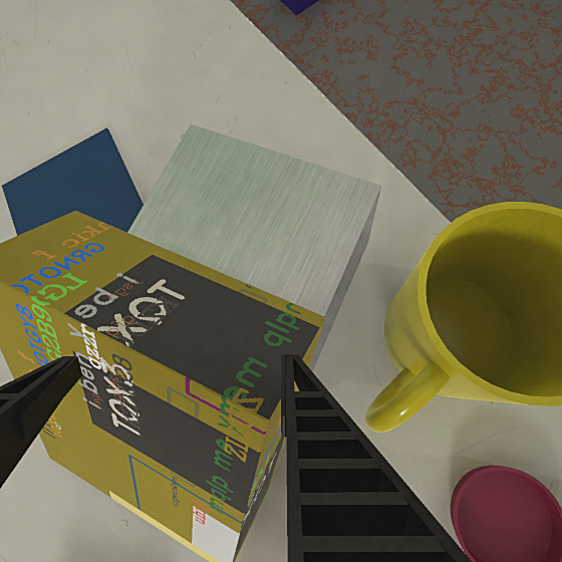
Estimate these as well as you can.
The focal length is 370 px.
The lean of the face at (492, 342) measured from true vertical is 90 deg.
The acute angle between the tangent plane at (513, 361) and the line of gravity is 1 deg.
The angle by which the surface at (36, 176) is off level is 0 deg.
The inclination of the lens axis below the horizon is 72 deg.
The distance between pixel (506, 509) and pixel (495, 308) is 4.3 inches.
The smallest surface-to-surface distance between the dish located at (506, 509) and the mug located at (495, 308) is 1.4 inches.
